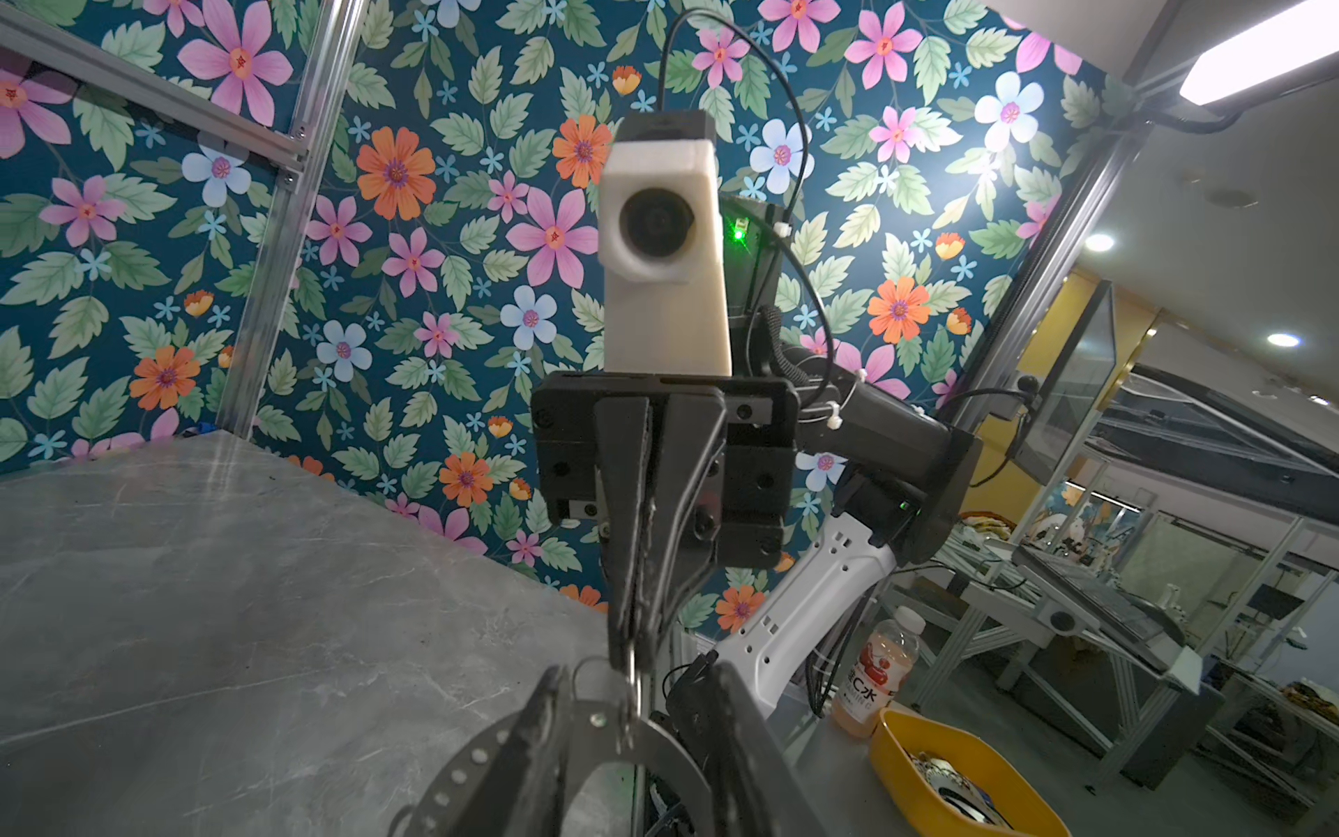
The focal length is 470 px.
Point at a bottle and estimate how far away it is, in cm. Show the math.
Location: (890, 652)
Endpoints: (844, 730), (914, 612)
Size in pixels = √((914 - 844)² + (730 - 612)²) = 137 px
Real size ≈ 20.0 cm
Distance from the camera = focal length × real size / size in pixels = 470 × 20.0 / 137 = 68.6 cm
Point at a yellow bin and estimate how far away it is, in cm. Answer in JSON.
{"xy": [895, 722], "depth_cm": 71.1}
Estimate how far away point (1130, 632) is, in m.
0.475
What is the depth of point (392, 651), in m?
0.499
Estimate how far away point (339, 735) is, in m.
0.403
